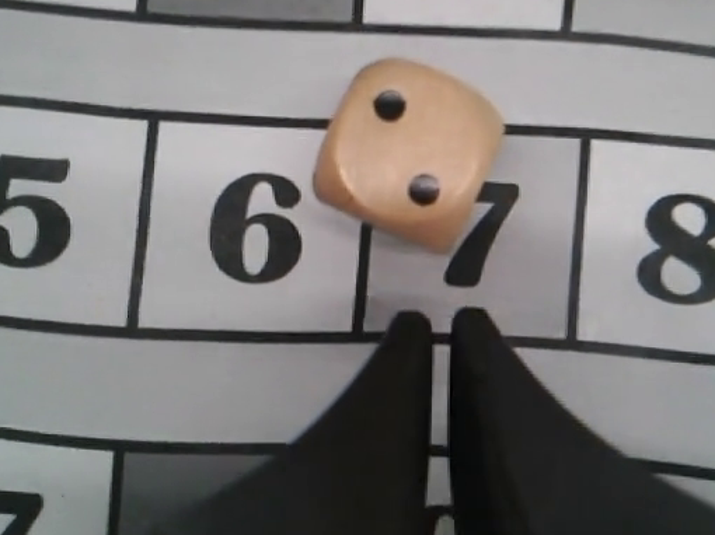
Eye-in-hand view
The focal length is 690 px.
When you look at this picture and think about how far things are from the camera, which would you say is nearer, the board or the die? die
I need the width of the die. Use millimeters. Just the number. 29
